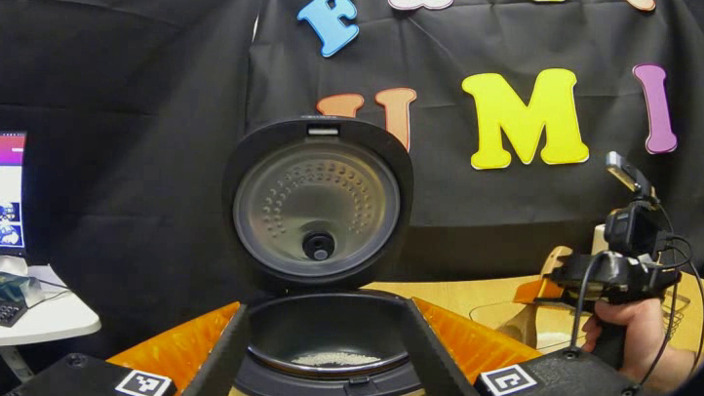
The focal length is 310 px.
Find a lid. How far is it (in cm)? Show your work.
Position in the image: (319, 169)
Edge pixels: (223, 204), (410, 204)
Apparent size = 410 − 223 = 187 px
Physical size ≈ 20.6 cm
Distance from the camera = focal length × physical size ÷ apparent size = 310 × 20.6 ÷ 187 = 34.1 cm
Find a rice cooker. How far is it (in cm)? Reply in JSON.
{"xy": [328, 395], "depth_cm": 15.8}
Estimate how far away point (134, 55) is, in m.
0.685
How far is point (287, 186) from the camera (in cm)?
32.2
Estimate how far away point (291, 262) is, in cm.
35.3
